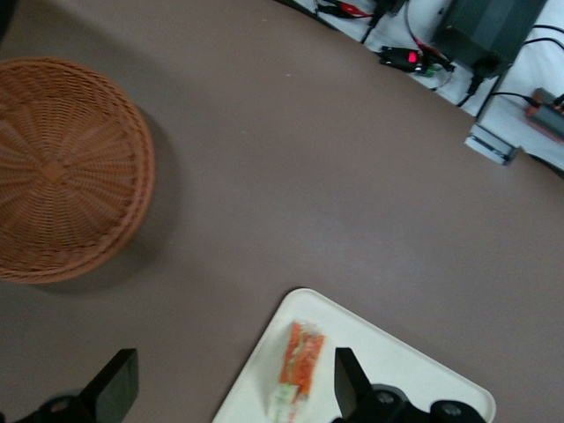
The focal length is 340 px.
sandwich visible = True.
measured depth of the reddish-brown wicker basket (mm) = 471
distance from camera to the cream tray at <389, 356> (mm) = 521
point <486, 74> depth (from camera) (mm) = 523
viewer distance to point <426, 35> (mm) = 548
